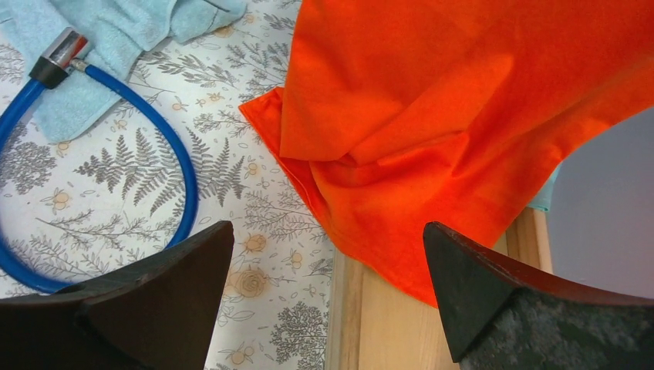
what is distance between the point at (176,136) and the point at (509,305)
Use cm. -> They're about 33.8 cm apart.
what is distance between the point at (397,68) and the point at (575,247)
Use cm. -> They're about 34.7 cm apart.
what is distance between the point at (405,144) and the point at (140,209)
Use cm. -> They're about 26.2 cm apart.
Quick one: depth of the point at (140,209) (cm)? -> Approximately 32.2 cm.
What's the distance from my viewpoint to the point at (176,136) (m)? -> Estimated at 0.339 m.
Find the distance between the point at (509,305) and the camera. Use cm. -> It's roughly 8.0 cm from the lens.
